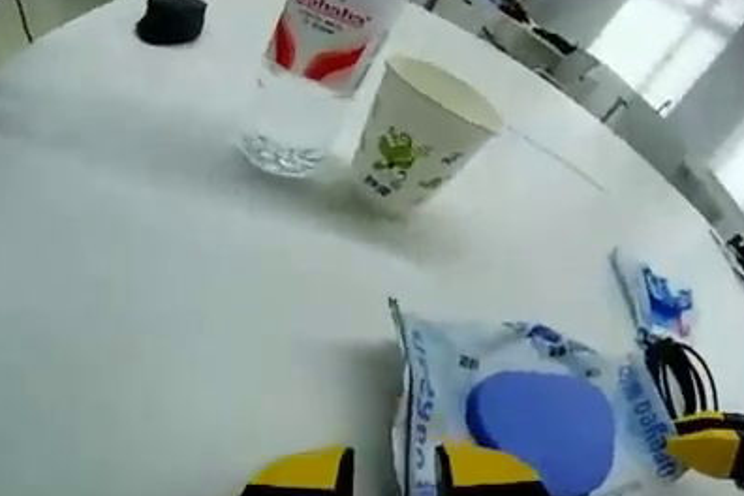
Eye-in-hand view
distance camera to the white round table near (x=62, y=312) ... 11.6 cm
the paper cup near (x=419, y=134) width, estimated ... 5.9 cm
